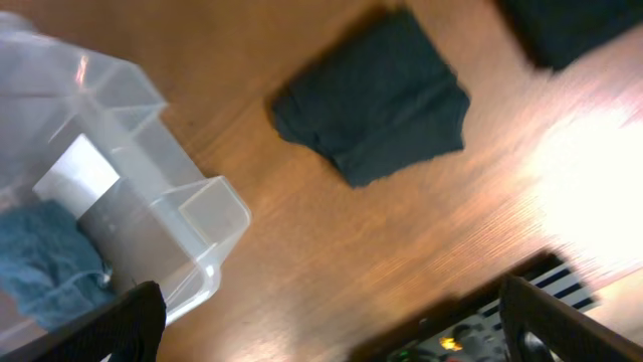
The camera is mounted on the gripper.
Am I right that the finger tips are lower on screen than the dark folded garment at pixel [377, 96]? Yes
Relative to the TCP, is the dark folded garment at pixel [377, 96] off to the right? Yes
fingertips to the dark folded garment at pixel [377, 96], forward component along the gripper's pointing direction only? About 0.242 m
